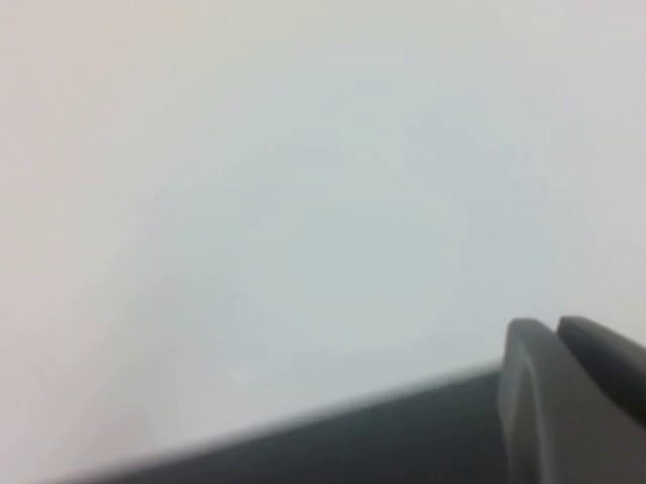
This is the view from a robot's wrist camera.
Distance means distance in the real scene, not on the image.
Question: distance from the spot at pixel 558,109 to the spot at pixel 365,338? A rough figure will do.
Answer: Around 30 cm

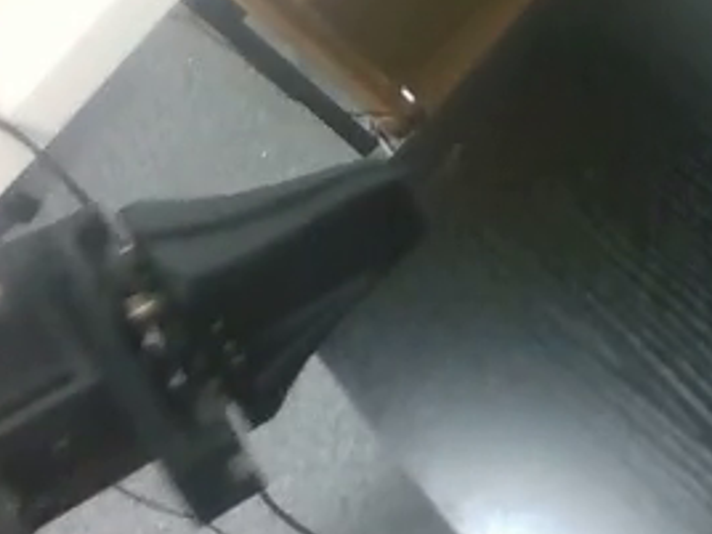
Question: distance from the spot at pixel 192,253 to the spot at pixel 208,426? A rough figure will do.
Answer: Around 5 cm

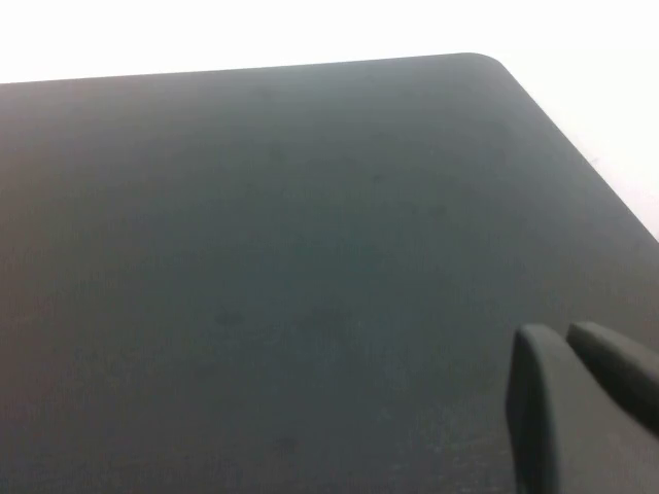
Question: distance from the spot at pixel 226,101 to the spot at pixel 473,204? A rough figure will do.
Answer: Around 24 cm

